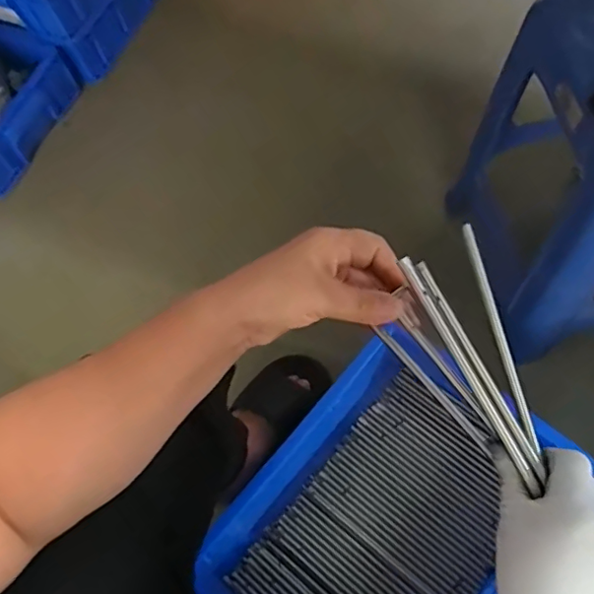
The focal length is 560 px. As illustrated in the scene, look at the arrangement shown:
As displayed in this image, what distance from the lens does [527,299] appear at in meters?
0.785

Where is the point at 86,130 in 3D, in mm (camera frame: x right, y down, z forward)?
(-506, -400, 1451)

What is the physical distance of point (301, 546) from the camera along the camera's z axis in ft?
2.297

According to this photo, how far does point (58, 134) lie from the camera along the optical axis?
144.7 cm

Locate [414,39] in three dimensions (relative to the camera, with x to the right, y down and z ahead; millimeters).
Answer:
(298, -631, 1408)

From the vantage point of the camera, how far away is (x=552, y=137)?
88.8cm

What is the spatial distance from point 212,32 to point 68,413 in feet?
4.253

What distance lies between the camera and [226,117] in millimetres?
1495

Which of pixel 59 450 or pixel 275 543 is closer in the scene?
pixel 59 450

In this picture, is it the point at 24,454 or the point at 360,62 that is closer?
the point at 24,454

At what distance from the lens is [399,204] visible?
4.167 ft

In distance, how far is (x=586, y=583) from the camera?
0.913ft

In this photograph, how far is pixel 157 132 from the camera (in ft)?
4.848

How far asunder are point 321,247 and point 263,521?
1.540 ft

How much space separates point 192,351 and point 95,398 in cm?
6.7

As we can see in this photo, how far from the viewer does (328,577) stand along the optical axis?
0.688 m

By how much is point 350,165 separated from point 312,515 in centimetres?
101.6

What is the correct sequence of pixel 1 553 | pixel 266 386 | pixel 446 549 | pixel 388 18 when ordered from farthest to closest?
pixel 388 18 > pixel 266 386 > pixel 446 549 > pixel 1 553

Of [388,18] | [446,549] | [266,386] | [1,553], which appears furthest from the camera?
[388,18]

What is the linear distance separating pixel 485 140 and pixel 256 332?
0.586 meters

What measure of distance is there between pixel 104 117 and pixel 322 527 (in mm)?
1161

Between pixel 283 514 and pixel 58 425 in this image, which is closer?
pixel 58 425

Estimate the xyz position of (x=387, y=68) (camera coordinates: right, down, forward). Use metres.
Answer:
(0.238, -0.574, 1.445)
